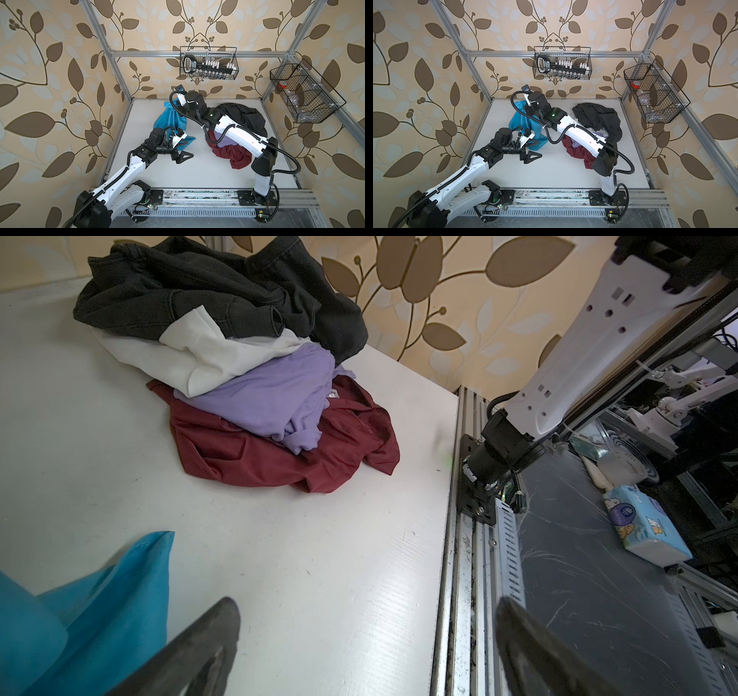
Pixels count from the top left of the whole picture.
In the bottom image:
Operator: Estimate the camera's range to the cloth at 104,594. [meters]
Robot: 0.212 m
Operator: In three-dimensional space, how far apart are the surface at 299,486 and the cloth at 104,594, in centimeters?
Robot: 20.0 cm
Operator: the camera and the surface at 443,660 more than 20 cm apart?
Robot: Yep
